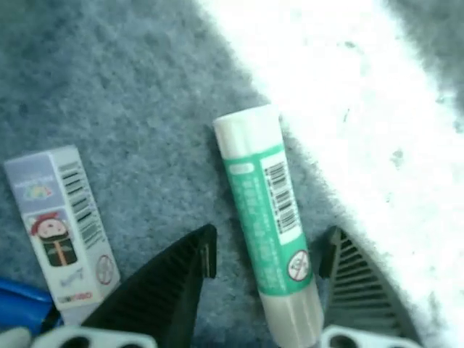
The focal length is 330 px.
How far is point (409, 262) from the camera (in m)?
0.12
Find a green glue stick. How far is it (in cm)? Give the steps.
Position in the image: (266, 217)
Edges: (244, 237), (301, 222)
Apparent span = sqrt((301 - 244)**2 + (237 - 222)**2) = 59 px
Actual span ~ 1.9 cm
Distance from the camera = focal length * actual span / apparent span = 330 * 1.9 / 59 = 10.6 cm
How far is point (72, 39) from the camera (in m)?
0.10
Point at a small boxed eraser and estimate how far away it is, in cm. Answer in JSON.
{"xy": [64, 233], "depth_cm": 10.1}
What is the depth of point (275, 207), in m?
0.10
